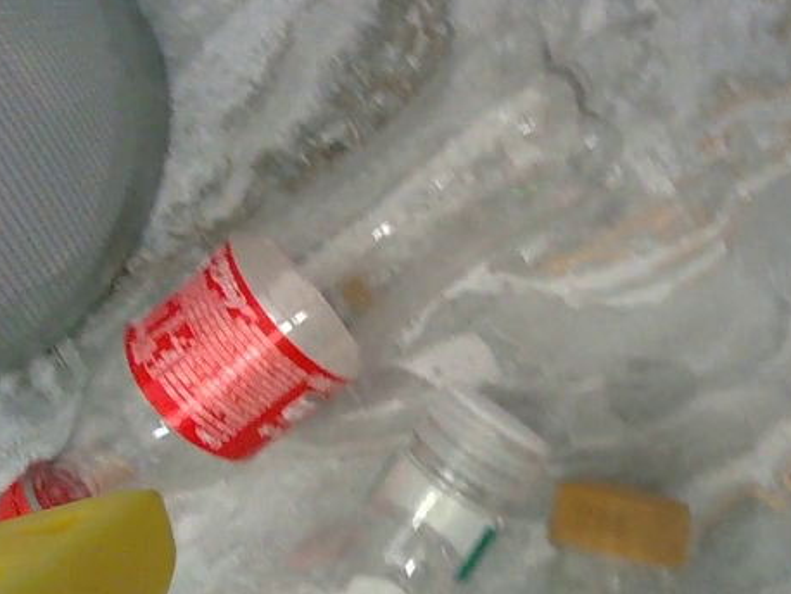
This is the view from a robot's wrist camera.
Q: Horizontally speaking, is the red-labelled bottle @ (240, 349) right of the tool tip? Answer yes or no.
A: No.
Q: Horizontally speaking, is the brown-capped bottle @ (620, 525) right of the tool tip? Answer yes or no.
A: Yes.
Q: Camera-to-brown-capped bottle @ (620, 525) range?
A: Approx. 19 centimeters.
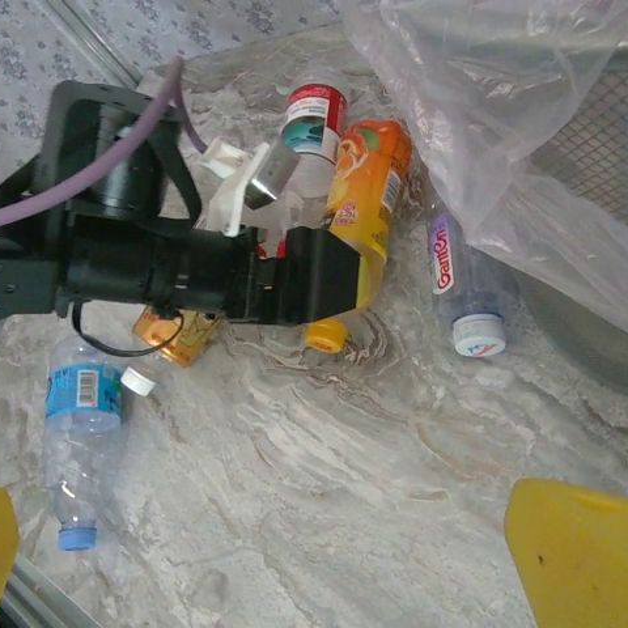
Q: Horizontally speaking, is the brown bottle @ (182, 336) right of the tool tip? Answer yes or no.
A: No.
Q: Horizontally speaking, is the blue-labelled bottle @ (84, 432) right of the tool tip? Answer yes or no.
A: No.
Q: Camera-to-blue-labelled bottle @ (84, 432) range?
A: Approx. 48 centimeters.
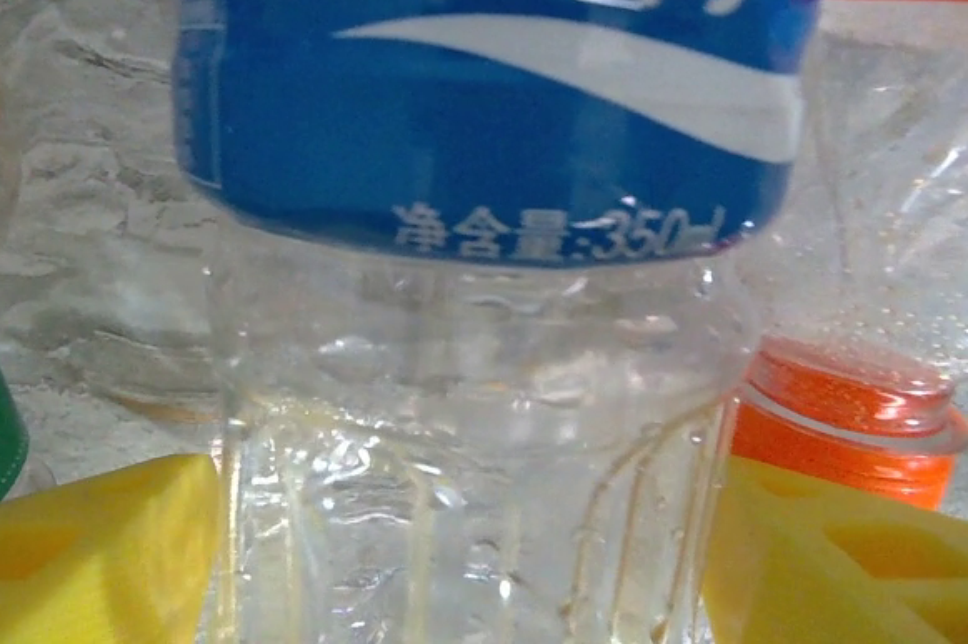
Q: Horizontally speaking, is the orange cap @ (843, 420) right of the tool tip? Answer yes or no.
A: Yes.
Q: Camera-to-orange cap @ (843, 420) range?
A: Approx. 8 centimeters.
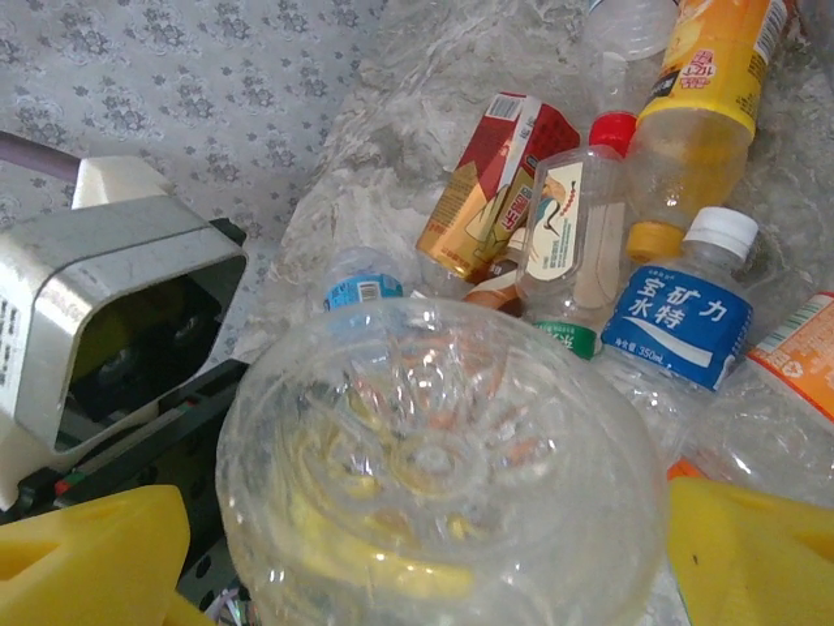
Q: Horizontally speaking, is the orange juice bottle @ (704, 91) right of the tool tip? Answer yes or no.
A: Yes.
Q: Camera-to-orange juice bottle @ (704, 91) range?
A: Approx. 27 centimeters.
